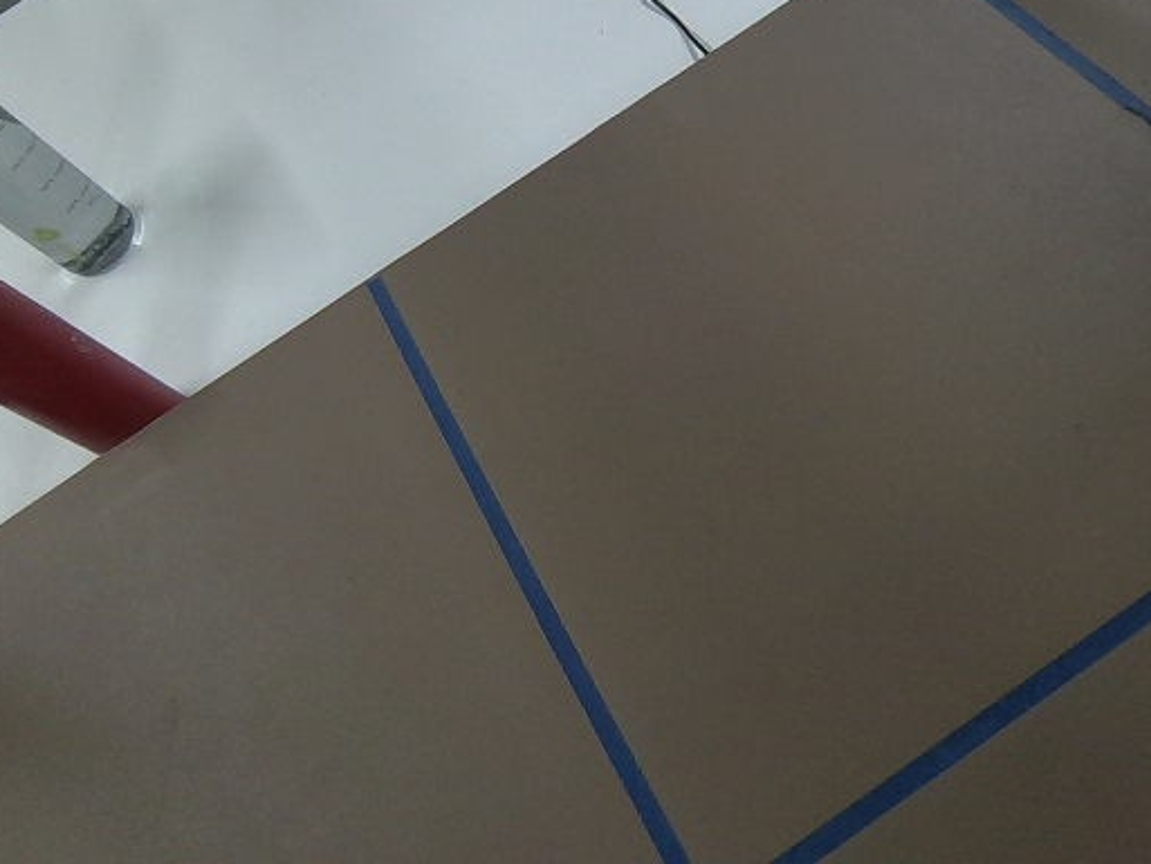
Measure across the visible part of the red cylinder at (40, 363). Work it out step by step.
Real size ≈ 6.1 cm
Edge pixels: (12, 409), (67, 322)
Size in the image = sqrt((67 - 12)^2 + (409 - 322)^2) = 103 px
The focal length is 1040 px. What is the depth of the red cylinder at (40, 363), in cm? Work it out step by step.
Depth = focal length * real size / size in the image = 1040 * 6.1 / 103 = 61.6 cm
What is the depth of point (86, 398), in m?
0.662
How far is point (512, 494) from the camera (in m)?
0.548
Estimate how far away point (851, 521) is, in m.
0.493
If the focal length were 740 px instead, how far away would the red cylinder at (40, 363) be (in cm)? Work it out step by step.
Depth = focal length * real size / size in the image = 740 * 6.1 / 103 = 43.8 cm
